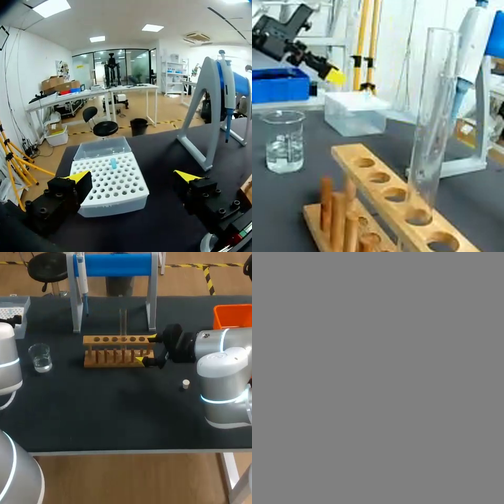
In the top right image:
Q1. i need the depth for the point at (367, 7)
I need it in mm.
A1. 1684

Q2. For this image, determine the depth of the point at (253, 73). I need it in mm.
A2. 2026

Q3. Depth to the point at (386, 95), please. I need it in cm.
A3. 273.4

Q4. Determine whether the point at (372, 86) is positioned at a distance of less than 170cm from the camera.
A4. no

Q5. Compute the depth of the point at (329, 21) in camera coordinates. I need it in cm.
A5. 205.3

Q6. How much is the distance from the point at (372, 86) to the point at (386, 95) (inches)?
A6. 24.8

